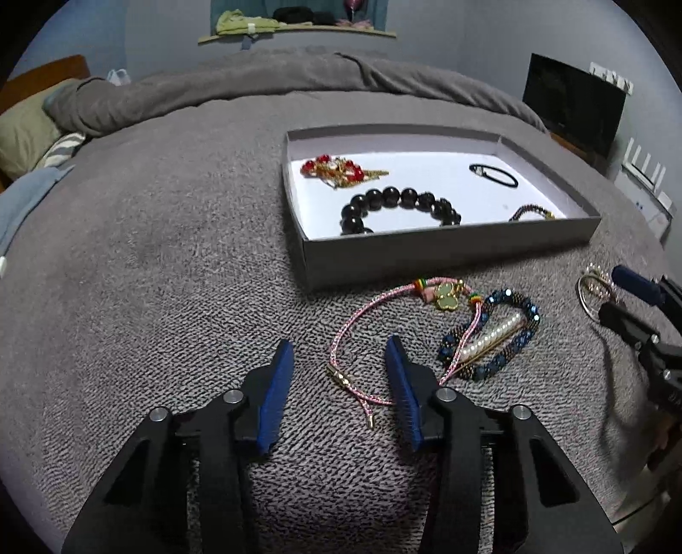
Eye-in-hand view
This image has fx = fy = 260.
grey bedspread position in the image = x=171, y=239
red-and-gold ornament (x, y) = x=336, y=171
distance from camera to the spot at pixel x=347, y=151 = 26 cm
